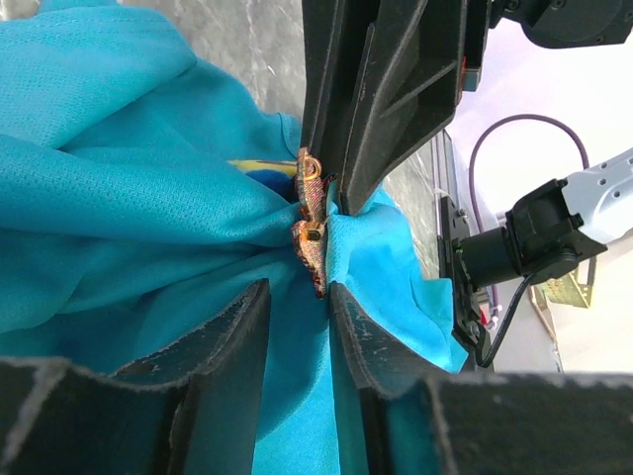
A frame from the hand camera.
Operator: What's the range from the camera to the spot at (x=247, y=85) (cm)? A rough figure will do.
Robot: About 30 cm.
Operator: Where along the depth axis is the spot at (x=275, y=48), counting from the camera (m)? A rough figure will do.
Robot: About 0.35 m.
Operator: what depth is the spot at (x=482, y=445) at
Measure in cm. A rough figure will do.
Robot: About 3 cm.
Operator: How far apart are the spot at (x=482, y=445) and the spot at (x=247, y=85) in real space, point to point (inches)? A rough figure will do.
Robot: About 12 in.
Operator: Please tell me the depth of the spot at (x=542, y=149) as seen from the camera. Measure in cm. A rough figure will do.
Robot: About 72 cm.
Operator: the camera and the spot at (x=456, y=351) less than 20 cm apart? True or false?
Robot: False.
